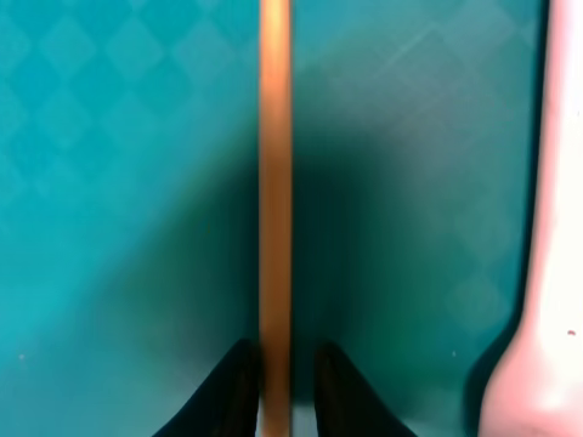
Taking the spot at pixel [366, 406] as the closer one, how much farther is the spot at pixel [137, 219]?
(A) 6.4 centimeters (B) 3.8 centimeters
-> (B)
Please tell me the depth of the spot at pixel [157, 216] as seen from the camera.
(A) 47.9 centimeters (B) 16.8 centimeters (C) 10.0 centimeters (D) 28.4 centimeters
-> (C)
Now find how far the spot at pixel [137, 219] is from the spot at pixel [44, 206].
(A) 5.4 centimeters (B) 11.0 centimeters (C) 1.3 centimeters (D) 2.7 centimeters
-> (D)
Say whether the spot at pixel [44, 206] is located less than 20 centimeters from the camera that shot this.
(A) Yes (B) No
-> (A)
What's the camera depth reading for the spot at pixel [456, 244]?
(A) 9.2 centimeters (B) 34.6 centimeters (C) 17.8 centimeters
-> (A)
